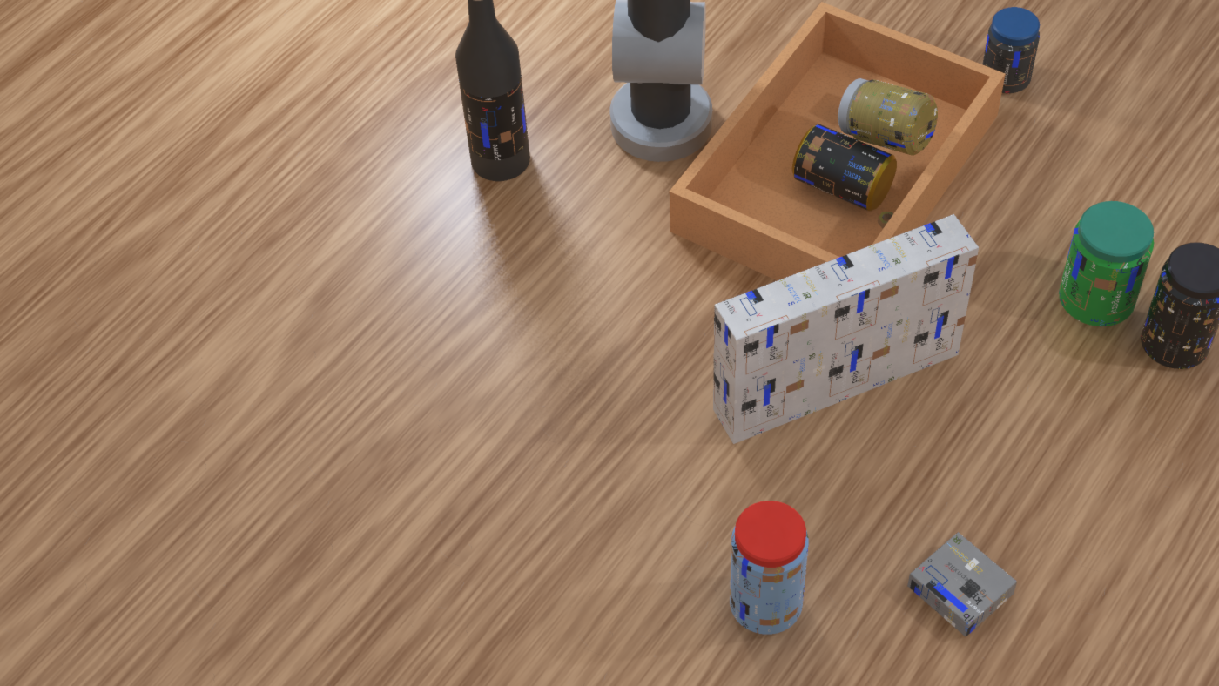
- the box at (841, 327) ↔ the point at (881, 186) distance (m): 0.32
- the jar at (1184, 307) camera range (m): 2.00
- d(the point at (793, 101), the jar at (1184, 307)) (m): 0.60
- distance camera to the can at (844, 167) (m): 2.20
